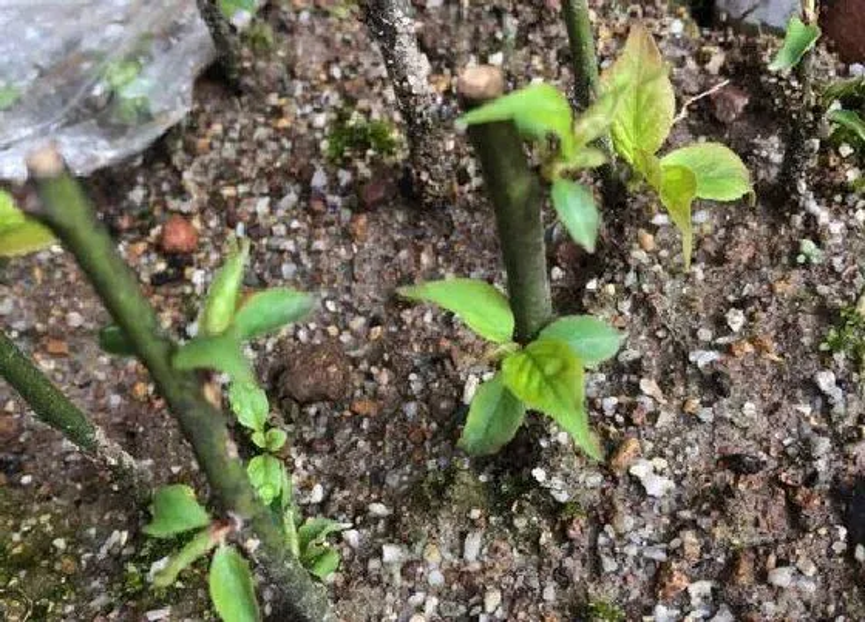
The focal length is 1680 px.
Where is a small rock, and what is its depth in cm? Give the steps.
Position in the image: (314, 372)
Endpoints: (277, 375), (349, 371)
Span in pixels = √((349 - 277)² + (375 - 371)²) = 72 px
Physical span ≈ 1.9 cm
Distance = focal length · physical span / span in pixels = 1680 · 1.9 / 72 = 44.3 cm
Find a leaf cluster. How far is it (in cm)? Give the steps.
Position in the image: (655, 130)
Endpoints: (621, 53), (689, 266)
Span in pixels = √((689 - 621)² + (266 - 53)²) = 224 px
Physical span ≈ 5.2 cm
Distance = focal length · physical span / span in pixels = 1680 · 5.2 / 224 = 39.0 cm
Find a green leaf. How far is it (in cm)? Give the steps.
Position in the image: (641, 96)
Endpoints: (632, 164), (638, 23)
Span in pixels = √((638 - 632)² + (164 - 23)²) = 141 px
Physical span ≈ 3.3 cm
Distance = focal length · physical span / span in pixels = 1680 · 3.3 / 141 = 39.3 cm
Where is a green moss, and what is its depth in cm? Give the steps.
Position in the image: (360, 138)
Endpoints: (328, 138), (396, 138)
Span in pixels = 396 - 328 = 68 px
Physical span ≈ 1.9 cm
Distance = focal length · physical span / span in pixels = 1680 · 1.9 / 68 = 46.9 cm
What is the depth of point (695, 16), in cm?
48.0
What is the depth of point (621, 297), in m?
0.426
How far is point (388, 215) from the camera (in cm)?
45.6
